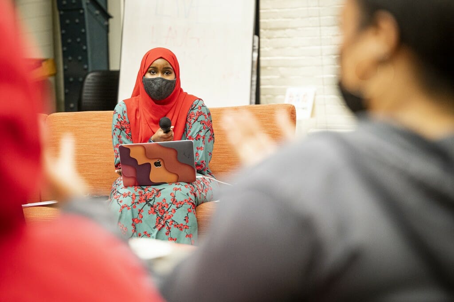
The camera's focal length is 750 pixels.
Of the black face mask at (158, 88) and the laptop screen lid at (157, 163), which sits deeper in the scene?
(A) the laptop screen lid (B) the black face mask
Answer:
(B)
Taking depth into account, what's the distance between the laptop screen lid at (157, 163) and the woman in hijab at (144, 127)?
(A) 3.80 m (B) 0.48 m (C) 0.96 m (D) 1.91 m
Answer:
(B)
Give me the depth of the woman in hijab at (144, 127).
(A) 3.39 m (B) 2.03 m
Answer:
(A)
